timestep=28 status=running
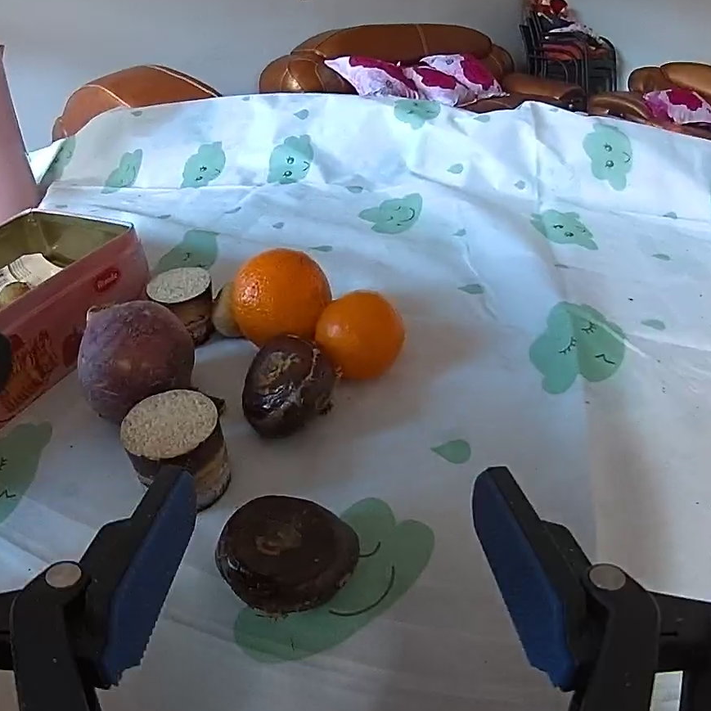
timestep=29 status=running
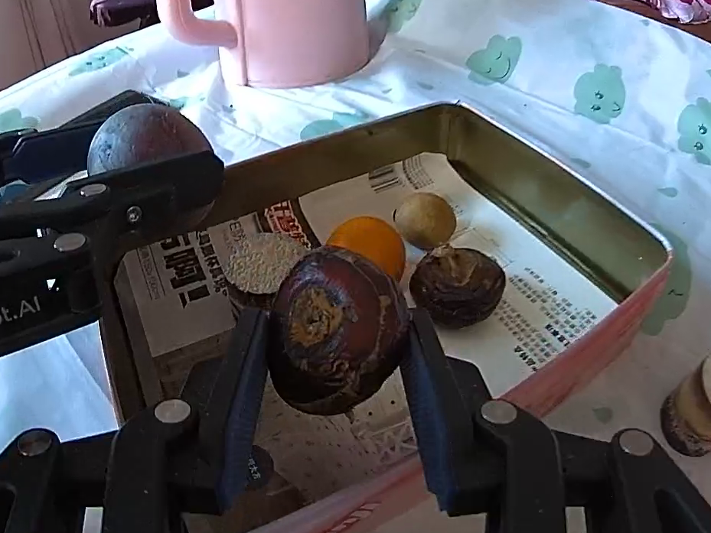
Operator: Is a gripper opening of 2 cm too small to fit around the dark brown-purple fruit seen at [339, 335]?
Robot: Yes.
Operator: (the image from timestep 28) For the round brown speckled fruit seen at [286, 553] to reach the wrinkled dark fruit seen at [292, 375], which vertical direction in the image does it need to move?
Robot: Up.
